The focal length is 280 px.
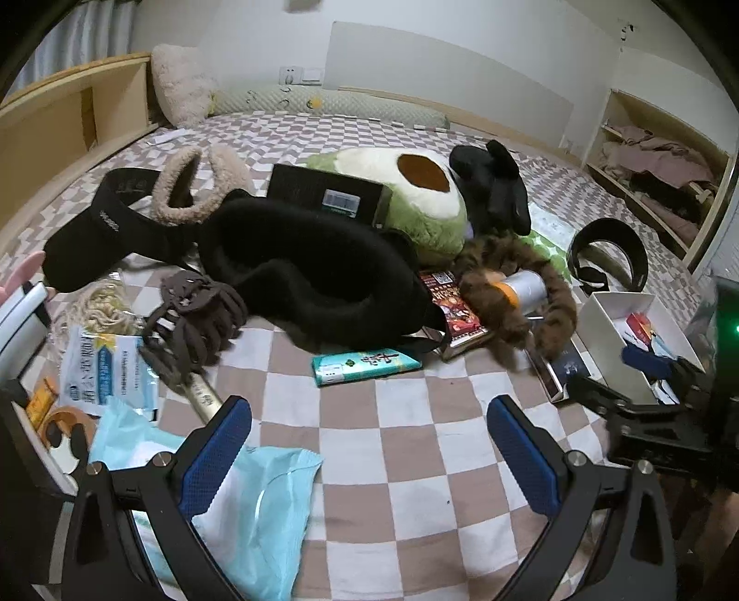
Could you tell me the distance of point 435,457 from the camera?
0.541ft

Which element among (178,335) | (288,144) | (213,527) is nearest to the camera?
(213,527)

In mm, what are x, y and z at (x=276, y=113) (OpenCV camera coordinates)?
(-296, -664, 720)

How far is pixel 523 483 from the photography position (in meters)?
0.07

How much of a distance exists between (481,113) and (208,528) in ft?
4.55

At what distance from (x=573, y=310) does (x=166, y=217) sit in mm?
420

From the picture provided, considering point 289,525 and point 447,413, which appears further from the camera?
point 447,413

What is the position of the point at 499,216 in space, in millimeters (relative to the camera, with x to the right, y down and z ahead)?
(148, -113, 278)

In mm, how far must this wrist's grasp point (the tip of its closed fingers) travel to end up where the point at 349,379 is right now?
66

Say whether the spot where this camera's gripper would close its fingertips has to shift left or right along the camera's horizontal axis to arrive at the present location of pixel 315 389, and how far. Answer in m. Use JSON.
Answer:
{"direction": "left", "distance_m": 0.035}

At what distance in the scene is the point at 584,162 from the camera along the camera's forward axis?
3.399 feet

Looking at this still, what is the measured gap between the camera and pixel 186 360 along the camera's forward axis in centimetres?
15.8

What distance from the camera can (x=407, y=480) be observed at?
153mm

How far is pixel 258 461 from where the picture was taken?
0.419ft

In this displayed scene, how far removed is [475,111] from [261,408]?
1.29 m

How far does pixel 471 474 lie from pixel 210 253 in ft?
0.86

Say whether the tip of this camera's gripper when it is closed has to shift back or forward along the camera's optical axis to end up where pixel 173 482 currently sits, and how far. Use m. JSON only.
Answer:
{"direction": "back", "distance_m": 0.073}

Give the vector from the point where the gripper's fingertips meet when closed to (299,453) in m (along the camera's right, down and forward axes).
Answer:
(-0.037, 0.041, 0.013)

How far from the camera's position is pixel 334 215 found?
7.70 inches

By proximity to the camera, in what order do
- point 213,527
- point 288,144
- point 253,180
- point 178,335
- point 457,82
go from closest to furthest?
point 213,527 → point 178,335 → point 253,180 → point 288,144 → point 457,82

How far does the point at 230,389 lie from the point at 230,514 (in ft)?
0.31

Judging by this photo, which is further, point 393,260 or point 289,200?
point 289,200

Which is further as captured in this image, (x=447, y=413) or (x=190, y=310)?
(x=447, y=413)

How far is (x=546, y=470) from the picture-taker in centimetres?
6.2

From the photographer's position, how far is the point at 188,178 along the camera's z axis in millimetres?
288

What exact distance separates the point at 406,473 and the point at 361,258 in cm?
14.3

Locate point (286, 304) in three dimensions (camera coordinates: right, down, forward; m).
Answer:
(-0.059, -0.009, 0.200)
